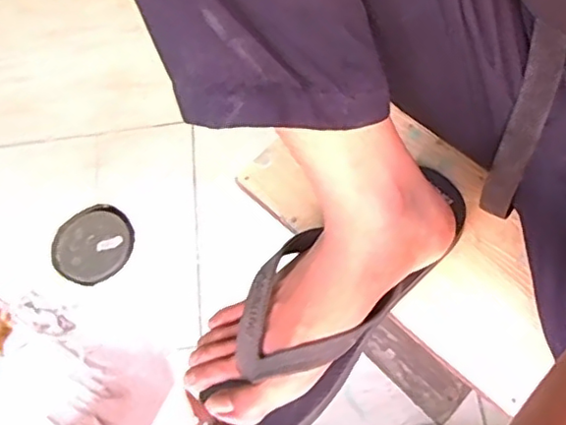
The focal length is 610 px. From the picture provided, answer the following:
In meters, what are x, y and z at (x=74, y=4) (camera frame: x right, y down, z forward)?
(-0.411, -0.419, 1.301)

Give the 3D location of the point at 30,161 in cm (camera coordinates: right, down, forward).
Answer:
(-43.1, -8.9, 114.8)

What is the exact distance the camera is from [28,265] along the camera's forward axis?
1.064m

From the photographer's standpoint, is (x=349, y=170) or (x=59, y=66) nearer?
(x=349, y=170)

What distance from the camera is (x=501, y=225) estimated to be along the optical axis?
51.0 centimetres

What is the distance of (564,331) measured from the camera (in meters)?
0.401

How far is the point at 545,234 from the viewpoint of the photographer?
40.6cm

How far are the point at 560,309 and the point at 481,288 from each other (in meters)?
0.098

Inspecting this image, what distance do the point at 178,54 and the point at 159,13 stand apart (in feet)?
0.072

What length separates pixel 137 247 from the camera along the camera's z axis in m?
1.056

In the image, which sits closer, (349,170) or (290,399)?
(349,170)

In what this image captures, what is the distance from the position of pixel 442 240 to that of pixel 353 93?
162mm

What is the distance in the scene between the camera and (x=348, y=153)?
1.287 feet

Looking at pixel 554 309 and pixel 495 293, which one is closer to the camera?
pixel 554 309

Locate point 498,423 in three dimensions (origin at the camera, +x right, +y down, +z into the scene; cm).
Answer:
(30.7, 30.0, 84.3)

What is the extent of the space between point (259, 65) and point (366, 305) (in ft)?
0.655

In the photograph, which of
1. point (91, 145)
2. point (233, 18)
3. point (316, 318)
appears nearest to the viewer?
point (233, 18)

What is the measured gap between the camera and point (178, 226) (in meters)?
1.058

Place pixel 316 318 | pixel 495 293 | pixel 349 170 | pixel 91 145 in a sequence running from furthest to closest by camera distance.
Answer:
pixel 91 145 → pixel 495 293 → pixel 316 318 → pixel 349 170

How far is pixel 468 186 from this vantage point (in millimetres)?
539

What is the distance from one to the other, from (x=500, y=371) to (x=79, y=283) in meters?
0.758

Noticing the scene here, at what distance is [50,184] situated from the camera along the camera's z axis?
1.127m

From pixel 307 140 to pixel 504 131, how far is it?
13.6 centimetres
